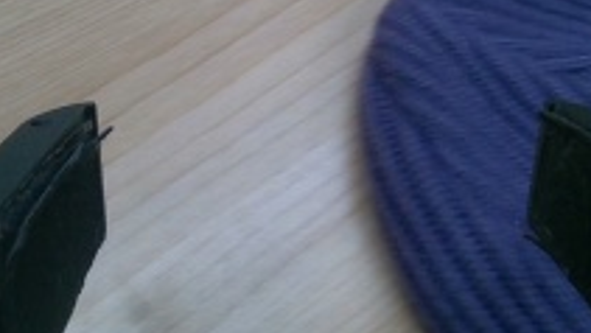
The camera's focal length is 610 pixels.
pixel (525, 256) observed depth: 5.8 in
proximity winner pixel (214, 20) vs pixel (413, 121): pixel (413, 121)
real distance pixel (435, 15) to pixel (413, 121): 1.3 in
pixel (555, 43) / pixel (166, 239) distance: 4.9 in
